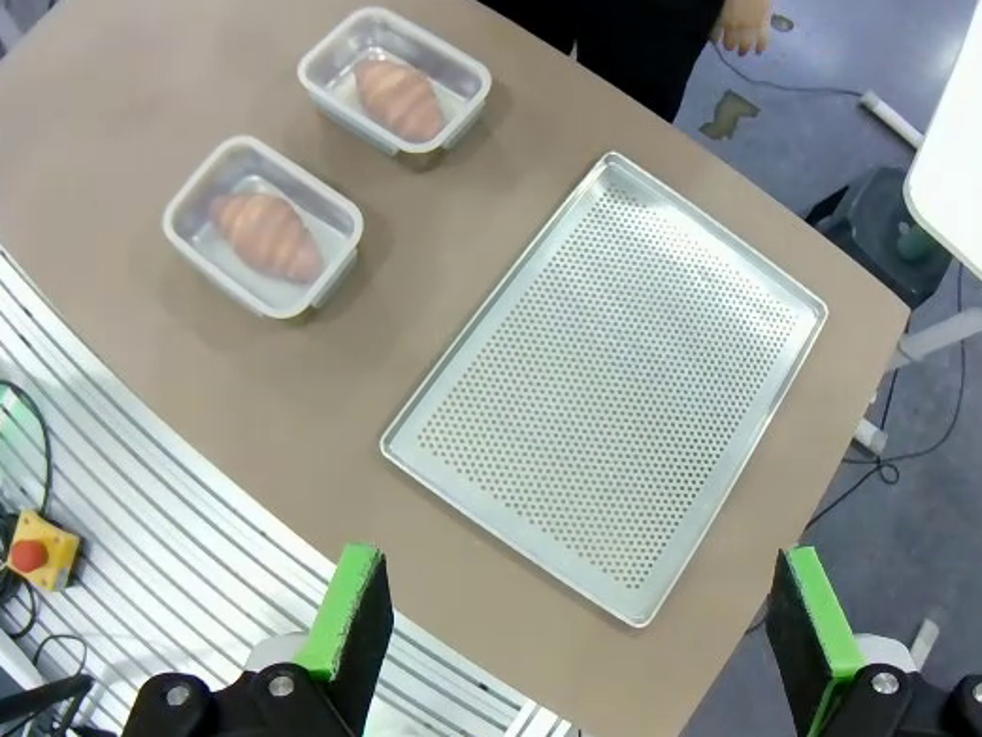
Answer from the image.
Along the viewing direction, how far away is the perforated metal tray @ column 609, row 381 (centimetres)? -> 67.6 cm
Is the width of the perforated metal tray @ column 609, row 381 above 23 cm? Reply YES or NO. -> YES
